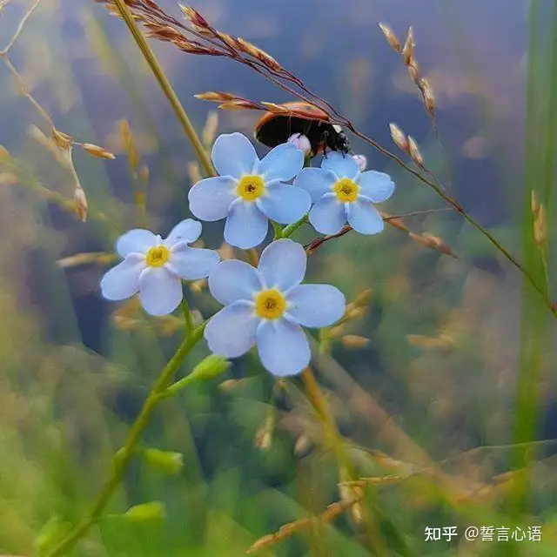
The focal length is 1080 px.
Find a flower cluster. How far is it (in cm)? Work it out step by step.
Position in the image: (246, 227)
Edges: (152, 313), (379, 172)
Size in pixels = √((379 - 152)² + (313 - 172)²) = 267 px
Physical size ≈ 1.9 cm
Depth = focal length × physical size / size in pixels = 1080 × 1.9 / 267 = 7.7 cm
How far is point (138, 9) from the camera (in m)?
0.086
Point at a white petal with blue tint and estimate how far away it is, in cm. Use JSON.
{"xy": [231, 330], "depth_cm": 7.1}
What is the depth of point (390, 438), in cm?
11.9
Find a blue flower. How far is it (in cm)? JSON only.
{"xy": [271, 307], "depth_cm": 7.2}
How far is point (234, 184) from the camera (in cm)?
7.7
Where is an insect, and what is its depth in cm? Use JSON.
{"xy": [302, 125], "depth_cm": 8.9}
